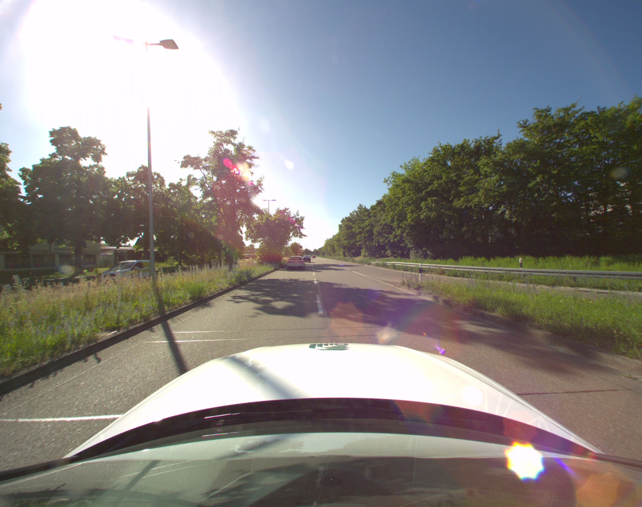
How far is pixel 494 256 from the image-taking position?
22390 millimetres

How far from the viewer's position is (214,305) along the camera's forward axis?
7.29m

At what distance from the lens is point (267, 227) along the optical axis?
97.7 feet

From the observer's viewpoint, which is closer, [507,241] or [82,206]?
[507,241]

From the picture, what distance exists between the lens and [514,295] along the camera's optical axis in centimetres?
629

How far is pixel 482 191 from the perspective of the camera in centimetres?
1882

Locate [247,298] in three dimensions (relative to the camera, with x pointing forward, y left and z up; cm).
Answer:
(847, 274, -162)

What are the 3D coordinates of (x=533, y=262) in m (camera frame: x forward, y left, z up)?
(16.35, -14.13, -0.71)

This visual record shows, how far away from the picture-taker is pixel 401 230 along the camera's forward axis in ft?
98.0

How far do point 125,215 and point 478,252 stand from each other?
38.2m

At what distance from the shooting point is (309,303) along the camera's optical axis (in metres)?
7.47

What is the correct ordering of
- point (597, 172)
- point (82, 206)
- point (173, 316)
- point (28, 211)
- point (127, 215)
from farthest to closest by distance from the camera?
point (127, 215)
point (82, 206)
point (28, 211)
point (597, 172)
point (173, 316)

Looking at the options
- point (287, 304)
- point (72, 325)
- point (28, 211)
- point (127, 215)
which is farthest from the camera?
point (127, 215)

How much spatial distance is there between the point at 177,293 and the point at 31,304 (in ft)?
9.67

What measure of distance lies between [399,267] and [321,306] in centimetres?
1801

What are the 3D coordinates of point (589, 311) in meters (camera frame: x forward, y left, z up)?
(4.38, -4.82, -1.06)

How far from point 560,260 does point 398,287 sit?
44.1ft

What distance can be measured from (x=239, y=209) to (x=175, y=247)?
33.9 meters

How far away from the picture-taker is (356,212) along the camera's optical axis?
2128 inches

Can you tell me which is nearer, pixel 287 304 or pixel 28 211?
pixel 287 304

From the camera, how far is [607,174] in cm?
1606

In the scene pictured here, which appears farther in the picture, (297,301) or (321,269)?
(321,269)

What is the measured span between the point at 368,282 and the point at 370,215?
36445 mm
